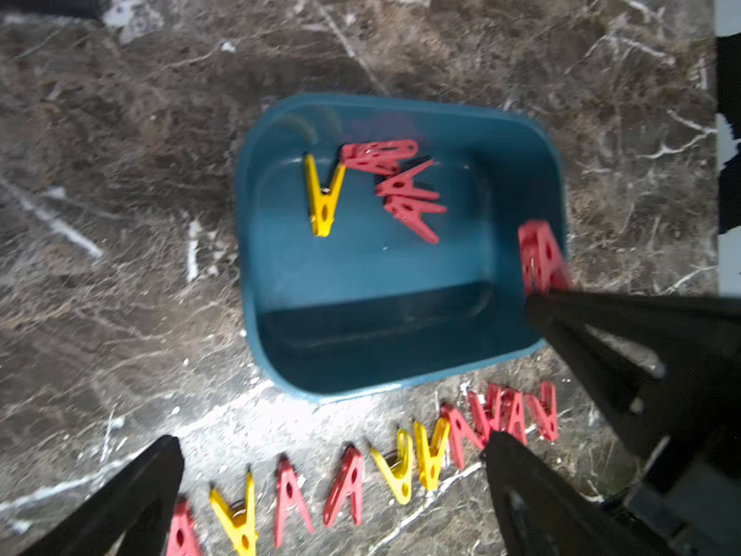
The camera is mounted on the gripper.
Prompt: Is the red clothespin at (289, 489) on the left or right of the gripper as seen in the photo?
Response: left

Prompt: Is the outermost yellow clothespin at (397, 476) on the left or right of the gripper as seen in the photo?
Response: right

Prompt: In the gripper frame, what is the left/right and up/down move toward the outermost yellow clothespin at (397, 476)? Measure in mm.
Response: right: 57; down: 174

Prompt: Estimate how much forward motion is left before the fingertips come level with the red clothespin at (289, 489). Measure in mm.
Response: 77

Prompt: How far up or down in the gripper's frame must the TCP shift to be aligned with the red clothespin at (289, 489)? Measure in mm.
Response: down: 155

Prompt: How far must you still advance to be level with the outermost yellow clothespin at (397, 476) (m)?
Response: 0.10

